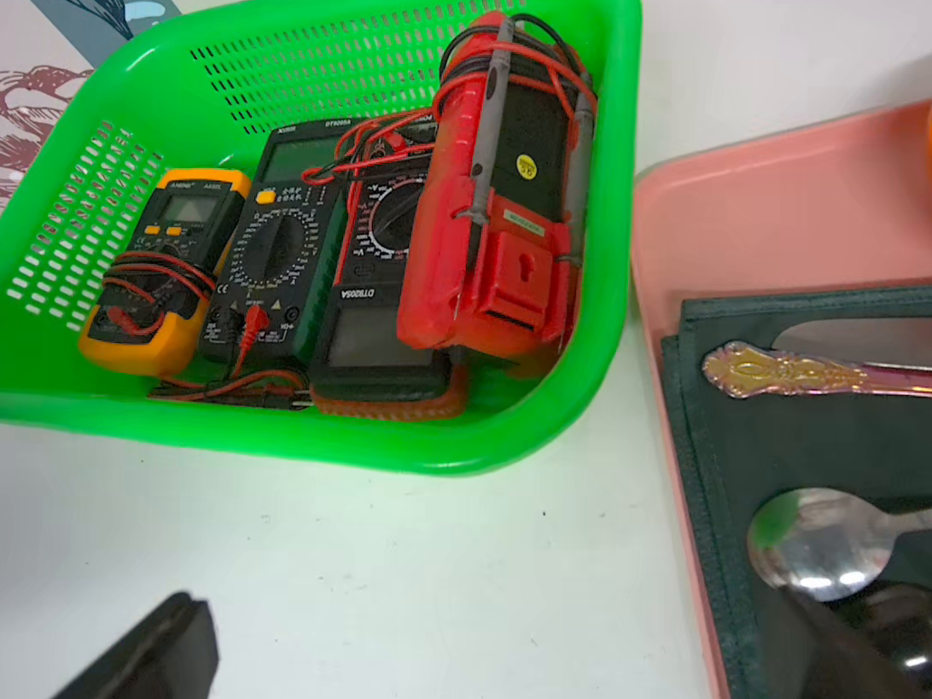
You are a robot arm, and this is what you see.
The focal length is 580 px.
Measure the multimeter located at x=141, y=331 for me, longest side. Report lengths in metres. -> 0.139m
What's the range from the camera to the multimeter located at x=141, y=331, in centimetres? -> 34.3cm
